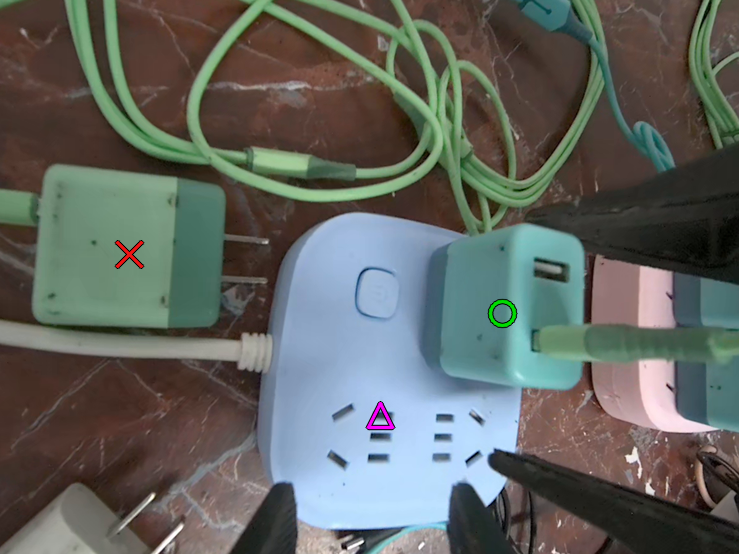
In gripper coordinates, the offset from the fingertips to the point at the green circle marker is three centimetres right, three centimetres up and three centimetres forward.
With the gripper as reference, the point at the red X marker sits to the left.
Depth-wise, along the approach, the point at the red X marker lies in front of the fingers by four centimetres.
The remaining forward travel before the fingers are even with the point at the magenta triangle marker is four centimetres.
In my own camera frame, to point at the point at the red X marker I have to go up.
